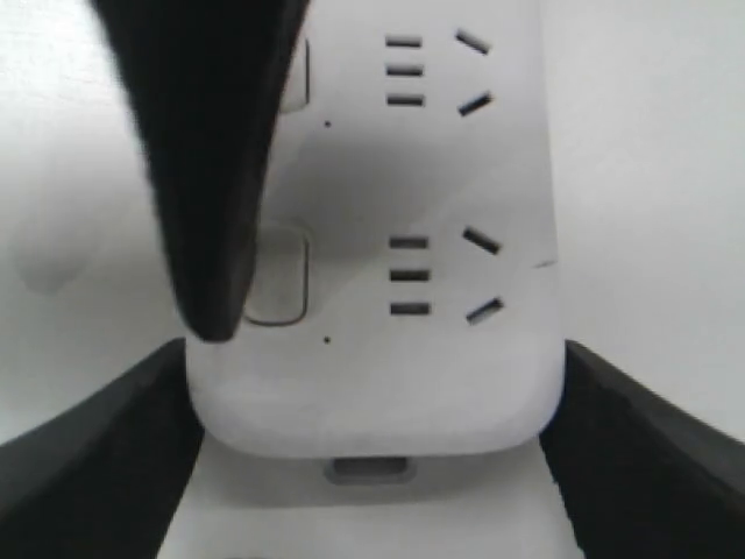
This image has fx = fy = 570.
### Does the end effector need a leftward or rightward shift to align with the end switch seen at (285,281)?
left

